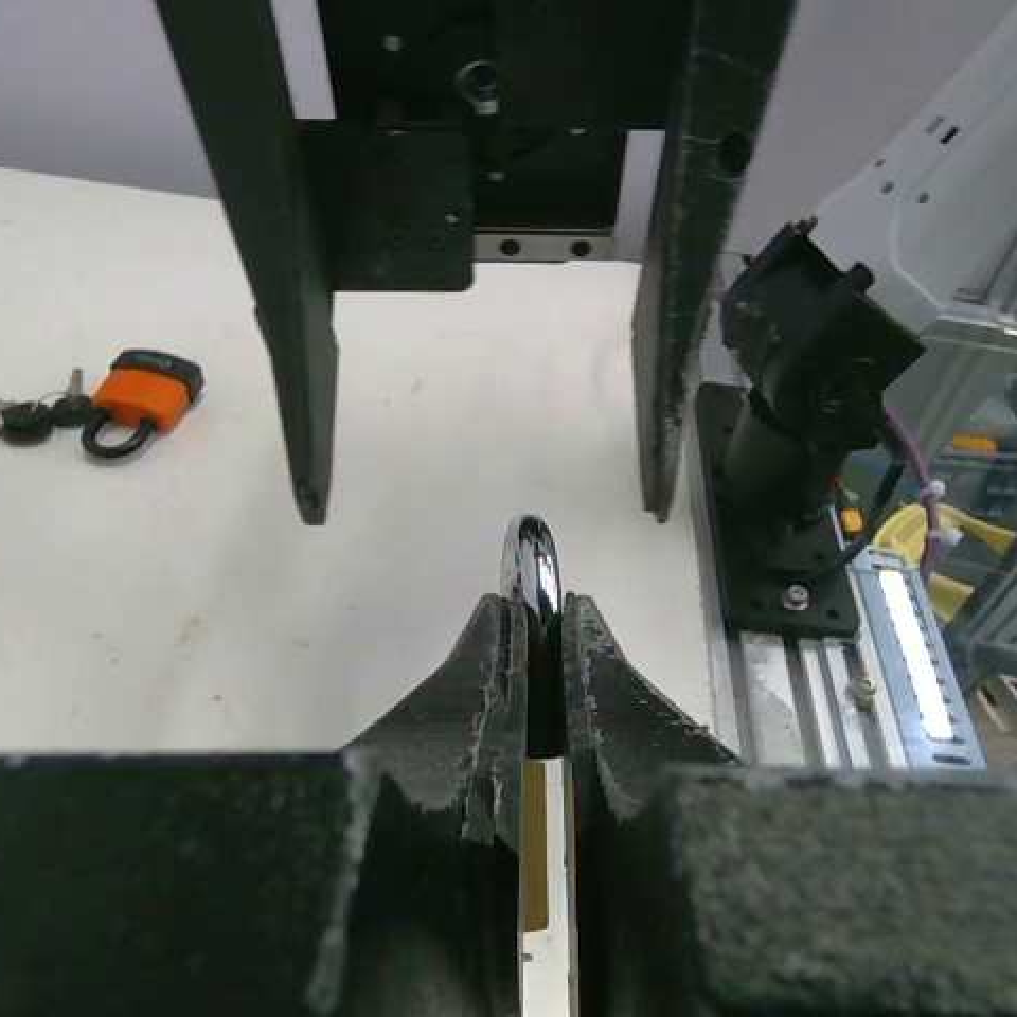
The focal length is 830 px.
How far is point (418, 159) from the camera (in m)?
0.200
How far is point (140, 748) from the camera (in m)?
0.323
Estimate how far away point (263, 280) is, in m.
0.174
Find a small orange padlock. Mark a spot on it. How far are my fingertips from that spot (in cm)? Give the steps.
Where the fingertips would meet: pixel (548, 617), depth ≈ 14.9 cm
Small orange padlock: pixel (149, 390), depth ≈ 44.1 cm
Forward = object depth - fingertip depth = 44.1 - 14.9 = 29.2 cm
Right of the fingertips ≈ -21.3 cm
Down from the fingertips ≈ -8.5 cm
Total distance = √(forward² + right² + down²) = √(29.2² + (-21.3)² + (-8.5)²) = 37.1 cm
